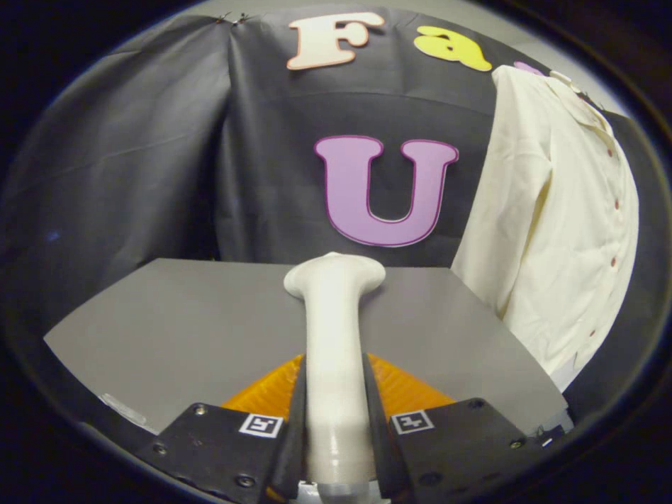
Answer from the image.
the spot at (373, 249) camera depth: 21.6 in
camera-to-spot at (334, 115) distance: 17.0 in
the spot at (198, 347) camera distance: 6.9 in
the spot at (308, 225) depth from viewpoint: 21.2 in
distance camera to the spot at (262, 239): 20.9 in
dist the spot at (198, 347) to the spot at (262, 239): 15.1 in
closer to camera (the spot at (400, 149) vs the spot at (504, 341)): the spot at (504, 341)
